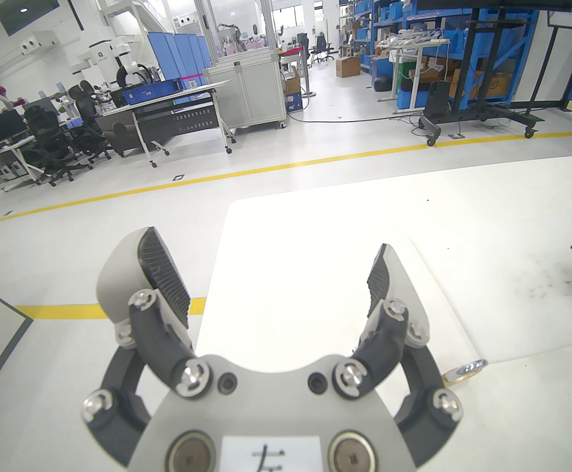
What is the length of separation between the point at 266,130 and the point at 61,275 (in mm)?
2724

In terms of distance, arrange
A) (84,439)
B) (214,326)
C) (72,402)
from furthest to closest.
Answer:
(72,402)
(84,439)
(214,326)

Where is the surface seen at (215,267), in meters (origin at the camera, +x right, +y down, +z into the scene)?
(-0.110, 0.056, 0.377)

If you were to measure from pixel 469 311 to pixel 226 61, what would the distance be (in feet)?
10.880

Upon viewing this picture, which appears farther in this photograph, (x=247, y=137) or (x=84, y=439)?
(x=247, y=137)

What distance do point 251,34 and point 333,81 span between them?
2.242 meters

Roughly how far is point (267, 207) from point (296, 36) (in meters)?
5.550

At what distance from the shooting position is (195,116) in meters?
2.524

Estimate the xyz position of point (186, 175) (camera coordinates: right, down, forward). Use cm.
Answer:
(-101.8, -66.2, 233.9)

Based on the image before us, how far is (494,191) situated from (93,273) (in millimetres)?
2067

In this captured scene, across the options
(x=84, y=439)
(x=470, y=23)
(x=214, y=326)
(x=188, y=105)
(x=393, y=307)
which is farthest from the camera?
(x=188, y=105)

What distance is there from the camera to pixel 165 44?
3.204 metres

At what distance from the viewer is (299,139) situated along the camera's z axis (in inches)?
100.57

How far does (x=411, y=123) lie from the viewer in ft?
7.737

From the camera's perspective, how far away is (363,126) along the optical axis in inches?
99.05

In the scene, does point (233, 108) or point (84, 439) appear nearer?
point (84, 439)

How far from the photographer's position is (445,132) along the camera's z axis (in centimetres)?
208.5

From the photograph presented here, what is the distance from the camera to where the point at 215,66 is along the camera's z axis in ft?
8.139

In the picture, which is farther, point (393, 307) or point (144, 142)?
point (144, 142)

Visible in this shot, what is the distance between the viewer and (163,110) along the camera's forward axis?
2460 millimetres

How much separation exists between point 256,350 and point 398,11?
4.328 meters

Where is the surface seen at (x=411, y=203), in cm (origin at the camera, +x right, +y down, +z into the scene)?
(25.9, -6.2, 40.8)

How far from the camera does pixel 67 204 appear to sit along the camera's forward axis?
235.6 cm
